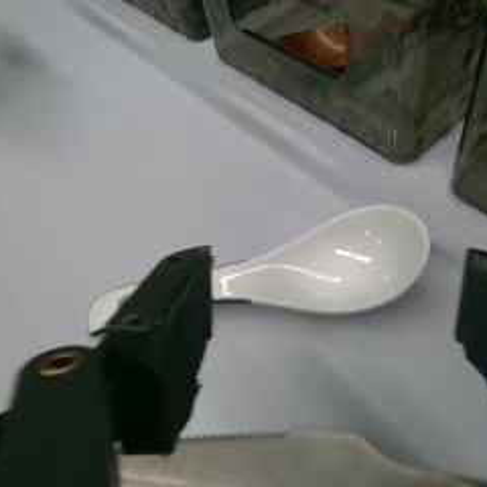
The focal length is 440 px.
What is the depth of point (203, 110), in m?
0.25
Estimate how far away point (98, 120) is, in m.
0.26
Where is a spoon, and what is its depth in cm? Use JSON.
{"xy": [339, 260], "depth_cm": 16.8}
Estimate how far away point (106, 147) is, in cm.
24.0
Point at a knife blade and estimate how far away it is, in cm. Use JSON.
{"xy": [268, 457], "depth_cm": 14.0}
